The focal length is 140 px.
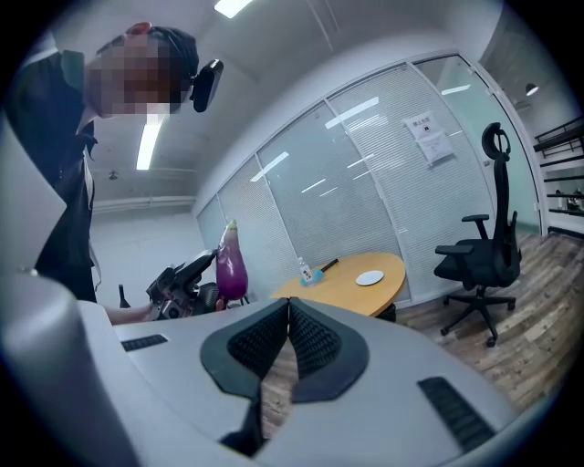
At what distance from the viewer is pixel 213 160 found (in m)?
2.140

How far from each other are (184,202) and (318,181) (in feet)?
9.153

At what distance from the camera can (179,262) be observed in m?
2.285

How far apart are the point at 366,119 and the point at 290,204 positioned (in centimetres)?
119.0

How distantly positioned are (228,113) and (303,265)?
2.657 metres

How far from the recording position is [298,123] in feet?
4.381

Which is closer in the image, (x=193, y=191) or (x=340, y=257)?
(x=340, y=257)

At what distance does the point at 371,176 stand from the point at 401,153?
1.139ft

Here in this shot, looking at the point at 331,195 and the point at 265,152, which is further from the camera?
the point at 265,152

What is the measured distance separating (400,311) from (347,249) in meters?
0.935

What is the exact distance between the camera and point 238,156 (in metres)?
1.825

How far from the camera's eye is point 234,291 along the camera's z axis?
180 millimetres

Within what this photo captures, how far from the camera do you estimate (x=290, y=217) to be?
1.599m

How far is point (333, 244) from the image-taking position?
1.406 metres

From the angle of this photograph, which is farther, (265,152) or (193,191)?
(193,191)

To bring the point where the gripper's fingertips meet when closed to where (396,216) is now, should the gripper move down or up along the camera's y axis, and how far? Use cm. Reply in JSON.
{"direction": "up", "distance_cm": 19.8}

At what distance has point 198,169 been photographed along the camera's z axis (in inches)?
96.19

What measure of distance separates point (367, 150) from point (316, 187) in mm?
613

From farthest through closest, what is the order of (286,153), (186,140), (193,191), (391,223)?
(193,191)
(186,140)
(286,153)
(391,223)

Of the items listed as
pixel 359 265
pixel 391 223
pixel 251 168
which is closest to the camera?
pixel 359 265

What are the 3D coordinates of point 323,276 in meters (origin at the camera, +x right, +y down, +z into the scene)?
(0.255, 0.347, 1.039)

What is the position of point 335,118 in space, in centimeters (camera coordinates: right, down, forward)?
(45.4, -117.5, 113.9)

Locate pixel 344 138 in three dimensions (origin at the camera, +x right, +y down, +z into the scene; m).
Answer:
(0.523, -0.926, 1.147)

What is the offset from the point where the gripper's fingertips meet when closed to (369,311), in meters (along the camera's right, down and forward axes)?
(0.313, 0.256, 0.350)

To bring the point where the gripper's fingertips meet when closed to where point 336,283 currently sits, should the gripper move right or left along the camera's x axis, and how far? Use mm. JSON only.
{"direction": "right", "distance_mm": 300}

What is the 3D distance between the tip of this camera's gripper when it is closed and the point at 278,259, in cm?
172.1

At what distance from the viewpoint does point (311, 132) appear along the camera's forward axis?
1.291 meters
